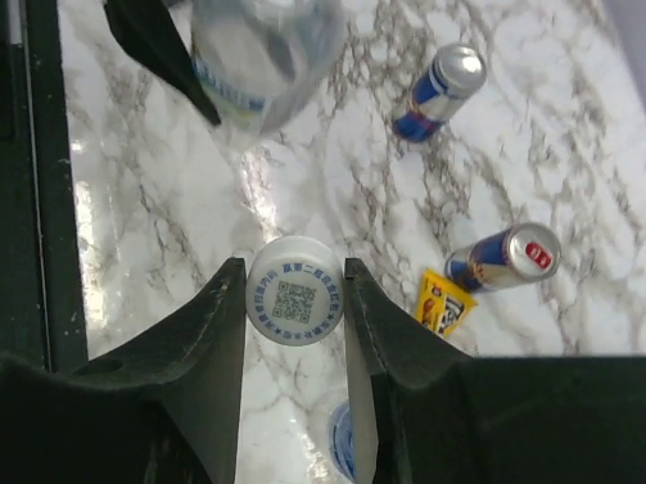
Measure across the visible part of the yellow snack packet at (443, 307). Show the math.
Real span ≈ 5.0 cm
Edge pixels: (420, 292), (461, 319)
Apparent span = sqrt((461 - 420)^2 + (319 - 292)^2) = 49 px
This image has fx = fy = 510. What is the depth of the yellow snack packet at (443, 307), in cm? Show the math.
Depth = focal length * real span / apparent span = 510 * 5.0 / 49 = 52.0 cm
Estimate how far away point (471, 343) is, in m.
0.538
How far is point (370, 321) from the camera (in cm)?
9.5
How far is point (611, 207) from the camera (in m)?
0.613
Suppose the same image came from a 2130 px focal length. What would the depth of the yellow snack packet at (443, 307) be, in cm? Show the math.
Depth = focal length * real span / apparent span = 2130 * 5.0 / 49 = 217.3 cm
